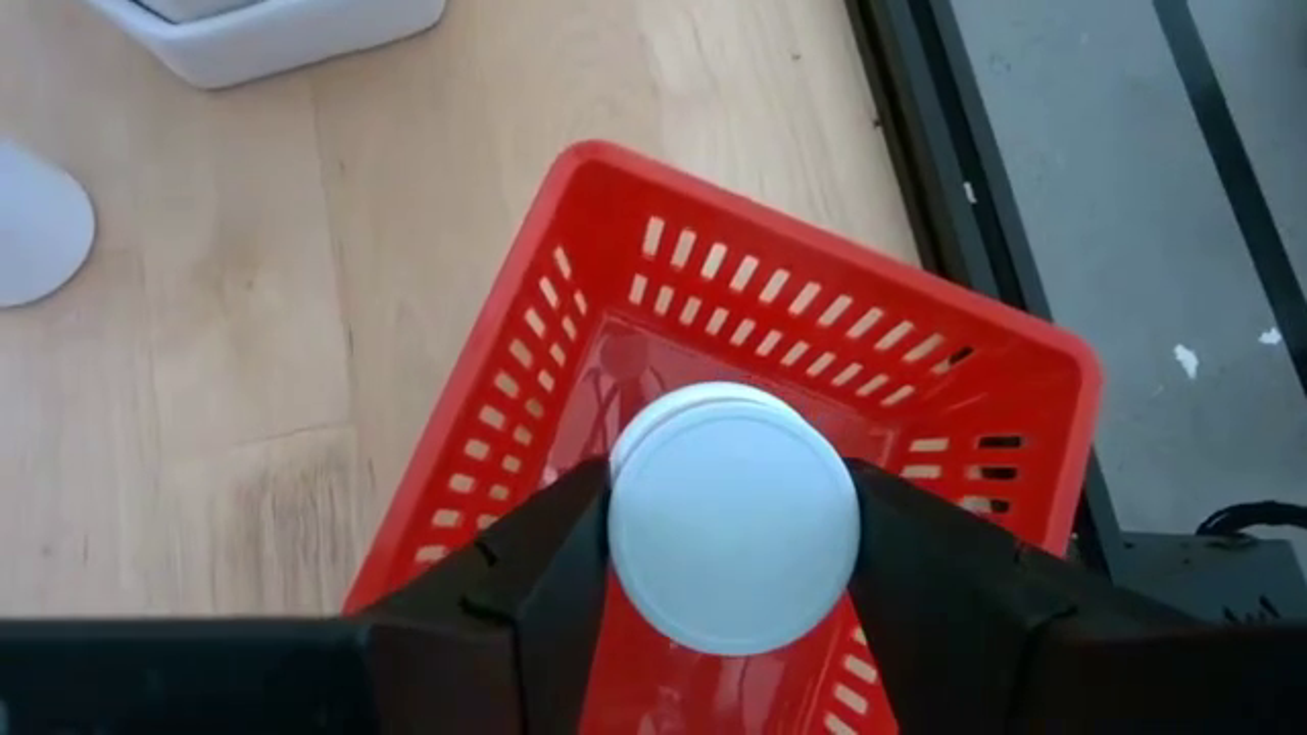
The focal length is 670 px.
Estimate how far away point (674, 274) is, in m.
0.147
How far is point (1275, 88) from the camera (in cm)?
121.5
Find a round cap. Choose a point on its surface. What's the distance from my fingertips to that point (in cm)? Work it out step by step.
Where the fingertips would meet: at (721, 484), depth ~ 10.9 cm
Round cap: at (732, 509), depth ~ 8.7 cm
Forward = object depth - fingertip depth = 8.7 - 10.9 = -2.2 cm
Right of the fingertips ~ -0.1 cm
Down from the fingertips ~ 0.0 cm
Total distance = sqrt(forward**2 + right**2 + down**2) = sqrt((-2.2)**2 + (-0.1)**2 + 0.0**2) = 2.2 cm
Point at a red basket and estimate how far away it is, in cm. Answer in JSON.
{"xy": [668, 288], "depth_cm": 16.1}
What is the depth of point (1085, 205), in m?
1.137
